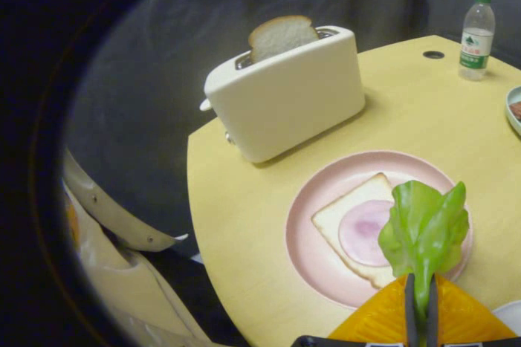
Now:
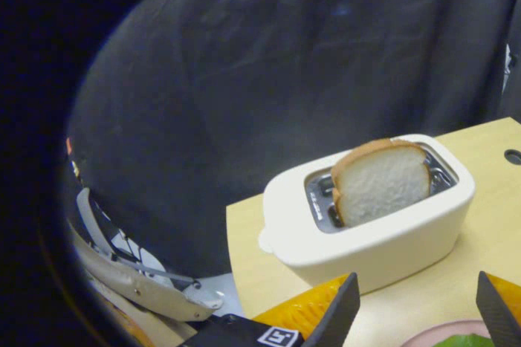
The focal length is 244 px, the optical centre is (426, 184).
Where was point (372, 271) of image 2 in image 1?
[279, 109]
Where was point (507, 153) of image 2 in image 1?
[427, 53]
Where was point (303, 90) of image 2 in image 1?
hidden
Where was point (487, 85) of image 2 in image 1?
[413, 19]
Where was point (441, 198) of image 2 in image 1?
[322, 41]
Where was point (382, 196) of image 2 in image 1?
[282, 48]
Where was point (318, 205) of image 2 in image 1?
[244, 65]
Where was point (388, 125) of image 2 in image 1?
hidden
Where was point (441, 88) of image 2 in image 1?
[369, 24]
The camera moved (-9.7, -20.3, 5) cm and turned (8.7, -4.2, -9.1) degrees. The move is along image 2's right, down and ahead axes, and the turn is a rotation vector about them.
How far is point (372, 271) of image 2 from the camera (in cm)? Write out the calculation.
Match in image 1: (279, 109)
Lens distortion: too large to triangulate
Estimated depth ≈ 23.9 cm
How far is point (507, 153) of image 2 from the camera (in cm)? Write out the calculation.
Match in image 1: (427, 53)
Lens distortion: too large to triangulate
Estimated depth ≈ 56.2 cm
